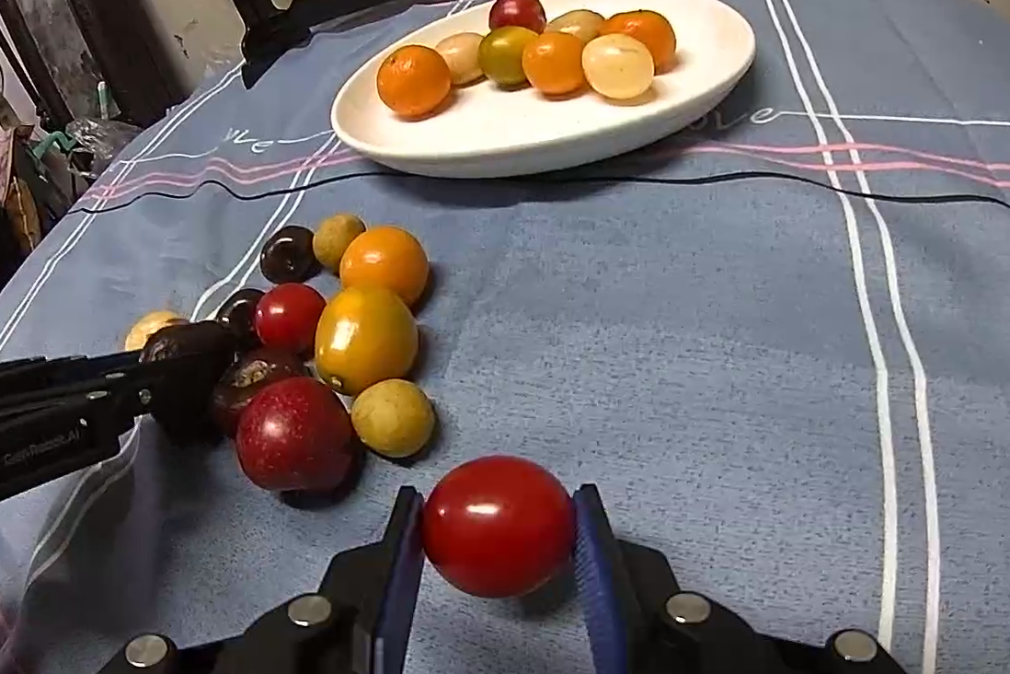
- With a gradient filter shading the upper part of the frame, which of the orange @ (388,258) or the pale round fruit @ (394,416) receives heavier shading?
- the orange
- Suppose a radar at the camera lens pinged once. Would the echo off the pale round fruit @ (394,416) arrive before the echo off the red fruit @ (500,520)?
- no
- A helper must lay a rope straight from the camera to one object. Which requires the longest rope, the pale round fruit @ (394,416) or the red fruit @ (500,520)?
- the pale round fruit
- If the items were listed from top to bottom as they appear in the image, would the red fruit @ (500,520) come before the pale round fruit @ (394,416)?
- no
